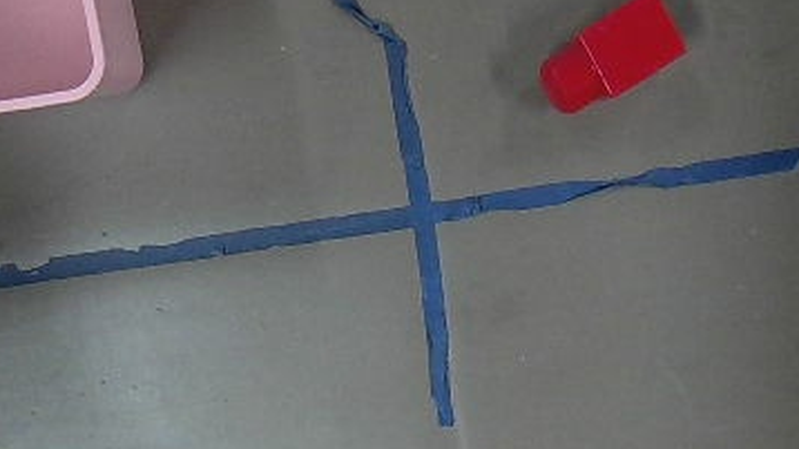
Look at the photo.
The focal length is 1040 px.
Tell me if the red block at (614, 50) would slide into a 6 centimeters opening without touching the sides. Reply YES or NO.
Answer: YES
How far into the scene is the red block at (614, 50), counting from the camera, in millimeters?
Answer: Approximately 436 millimeters
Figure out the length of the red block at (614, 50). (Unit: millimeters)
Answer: Approximately 60 millimeters
